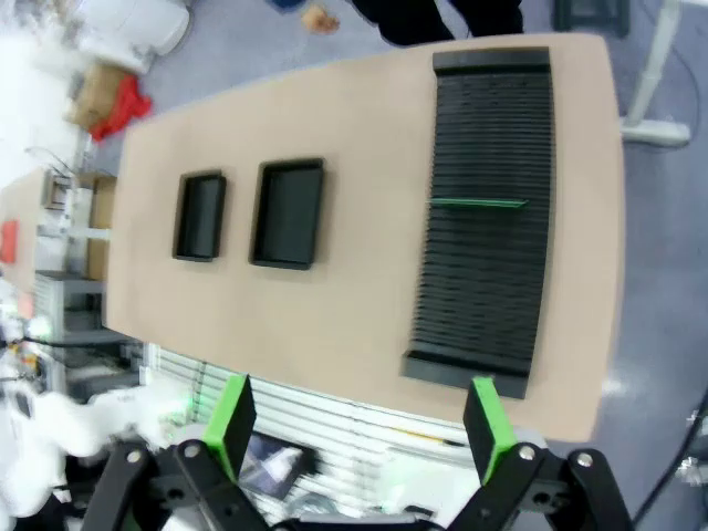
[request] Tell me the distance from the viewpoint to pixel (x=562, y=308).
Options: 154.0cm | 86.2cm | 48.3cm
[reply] 48.3cm
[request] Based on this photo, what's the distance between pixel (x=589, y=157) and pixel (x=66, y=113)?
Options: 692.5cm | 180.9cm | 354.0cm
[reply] 354.0cm
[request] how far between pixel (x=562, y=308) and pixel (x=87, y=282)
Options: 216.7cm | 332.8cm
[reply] 216.7cm
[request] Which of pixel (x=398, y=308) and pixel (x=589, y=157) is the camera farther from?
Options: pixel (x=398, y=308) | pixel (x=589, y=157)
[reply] pixel (x=398, y=308)
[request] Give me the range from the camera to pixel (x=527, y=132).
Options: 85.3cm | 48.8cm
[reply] 48.8cm
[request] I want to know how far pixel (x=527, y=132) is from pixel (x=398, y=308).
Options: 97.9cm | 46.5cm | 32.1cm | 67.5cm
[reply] 32.1cm
